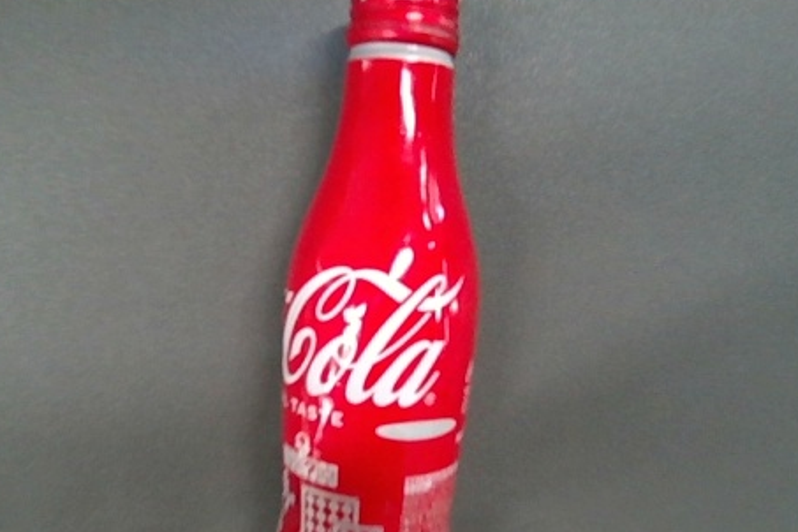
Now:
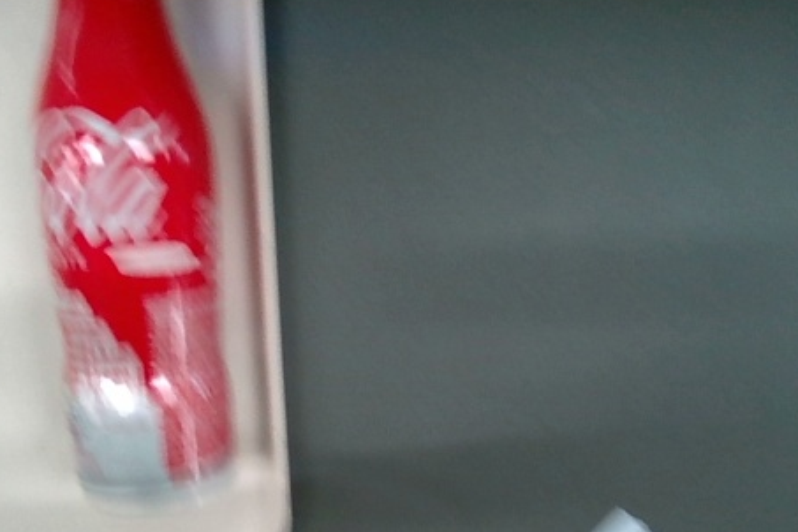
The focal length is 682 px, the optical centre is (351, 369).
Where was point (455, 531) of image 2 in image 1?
[149, 512]
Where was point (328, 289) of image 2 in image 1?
out of view
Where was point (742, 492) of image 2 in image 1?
[532, 343]
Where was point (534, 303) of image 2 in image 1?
[111, 186]
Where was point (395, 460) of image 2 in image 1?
[28, 447]
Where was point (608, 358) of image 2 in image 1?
[248, 224]
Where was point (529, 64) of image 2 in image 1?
out of view
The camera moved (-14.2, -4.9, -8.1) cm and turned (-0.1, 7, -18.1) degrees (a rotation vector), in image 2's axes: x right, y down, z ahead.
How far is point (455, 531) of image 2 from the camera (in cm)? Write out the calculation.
Same point in image 1: (149, 512)
Lens distortion: small
Corrected for the turn = (149, 512) rotated by (0.1, -7, 18.1) degrees = (19, 431)
Disparity in x = 19 - 455 = -436 px
Pixels from centre = 19 - 351 = -332 px
Depth = (focal length * move right - pixels from centre * move ahead) / disparity = (682 * (-14.2) - (-332) * (-8.1)) / (-436) = (-9684.4 - 2689.2) / (-436) = -12373.6 / (-436) = 28.4 cm
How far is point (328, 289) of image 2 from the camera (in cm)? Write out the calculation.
Same point in image 1: out of view, so can't triangulate
Depth by eye ≈ 25.3 cm
